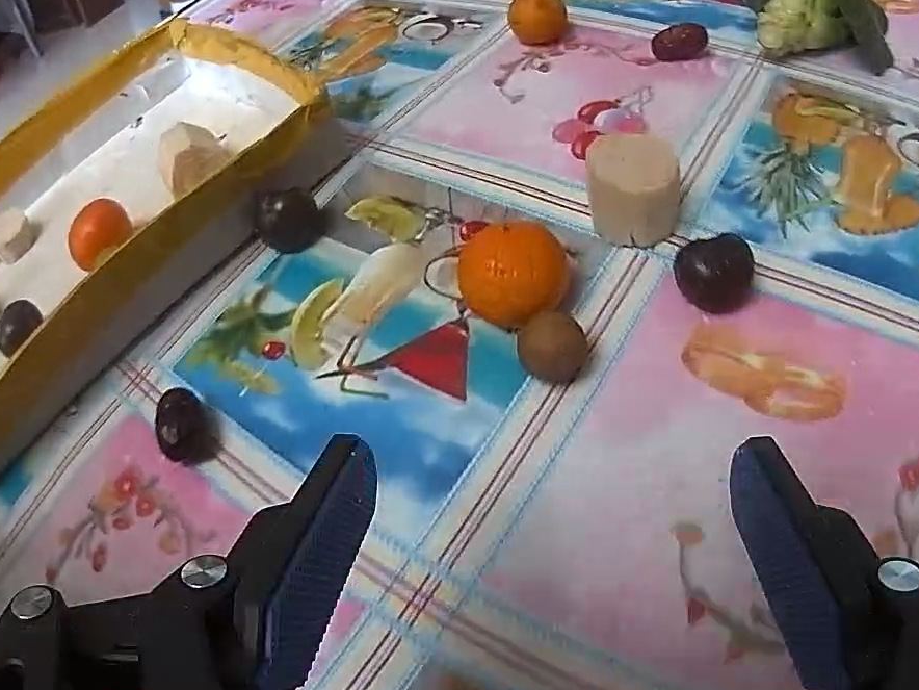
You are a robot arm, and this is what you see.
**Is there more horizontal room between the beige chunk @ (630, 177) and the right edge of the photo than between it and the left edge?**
no

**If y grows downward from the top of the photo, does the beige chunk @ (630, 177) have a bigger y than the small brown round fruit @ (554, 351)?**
no

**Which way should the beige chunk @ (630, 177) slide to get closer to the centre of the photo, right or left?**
left

